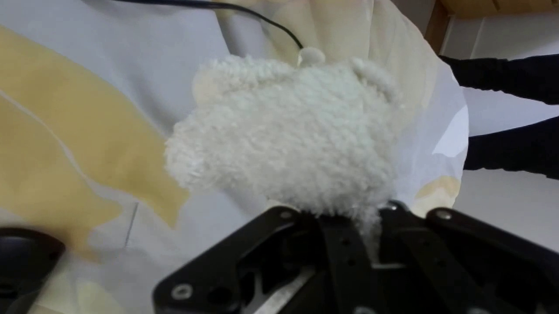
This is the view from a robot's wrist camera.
[INFO] viewer distance to point column 212, row 78: 5.1 inches
[INFO] d(the bear at column 284, row 135, point column 326, row 271): 2.1 inches
[INFO] deeper of point column 535, row 35 and the bear at column 284, row 135: Point column 535, row 35
[INFO] range delta point column 18, row 288 minus point column 326, row 271: 4.5 inches
[INFO] point column 509, row 166 range from camera: 46.2 inches
[INFO] nearer to lens (point column 543, row 23 / point column 305, row 158): Point column 305, row 158
[INFO] range point column 18, row 288 to point column 509, row 166: 54.9 inches
